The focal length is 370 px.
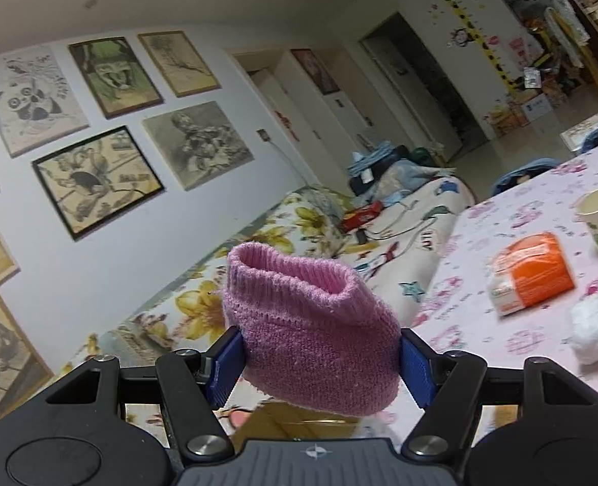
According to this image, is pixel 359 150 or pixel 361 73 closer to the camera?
pixel 359 150

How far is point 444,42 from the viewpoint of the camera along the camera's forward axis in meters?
3.127

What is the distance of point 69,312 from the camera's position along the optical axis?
42.12 inches

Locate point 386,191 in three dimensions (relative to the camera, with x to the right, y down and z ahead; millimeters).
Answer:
(418, -250, 1769)

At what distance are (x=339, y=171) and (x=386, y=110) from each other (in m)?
1.275

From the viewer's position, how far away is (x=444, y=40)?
311.7cm

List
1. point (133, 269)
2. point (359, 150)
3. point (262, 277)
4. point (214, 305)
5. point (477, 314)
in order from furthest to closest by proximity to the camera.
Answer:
point (359, 150)
point (133, 269)
point (214, 305)
point (477, 314)
point (262, 277)

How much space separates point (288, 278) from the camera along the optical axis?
0.113 meters

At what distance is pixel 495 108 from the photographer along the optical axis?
3.154 m

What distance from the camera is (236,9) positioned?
225.3 cm

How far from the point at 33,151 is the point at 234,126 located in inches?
42.13

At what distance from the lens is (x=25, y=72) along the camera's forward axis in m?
1.195

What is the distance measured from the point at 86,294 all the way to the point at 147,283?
0.245 meters

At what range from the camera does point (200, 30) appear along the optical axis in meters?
2.086

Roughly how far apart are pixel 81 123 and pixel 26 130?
0.254 m

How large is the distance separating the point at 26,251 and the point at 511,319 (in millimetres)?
1332

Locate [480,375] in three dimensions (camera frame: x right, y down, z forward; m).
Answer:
(0.040, 0.029, 0.073)

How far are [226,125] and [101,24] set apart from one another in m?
0.910

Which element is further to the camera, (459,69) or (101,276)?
(459,69)

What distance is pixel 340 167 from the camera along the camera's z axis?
9.324 feet

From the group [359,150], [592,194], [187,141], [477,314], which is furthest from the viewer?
[359,150]

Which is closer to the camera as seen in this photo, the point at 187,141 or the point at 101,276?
the point at 101,276

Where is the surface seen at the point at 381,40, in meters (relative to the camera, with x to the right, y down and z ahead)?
(0.902, -2.276, 3.750)
